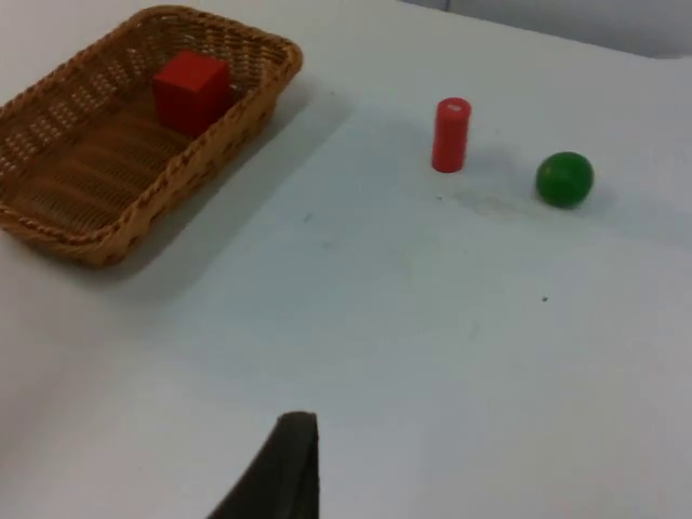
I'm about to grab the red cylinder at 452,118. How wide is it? The estimated width of the red cylinder at 452,118 is 27 mm.
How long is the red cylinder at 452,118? Tip to tip, the red cylinder at 452,118 measures about 65 mm.
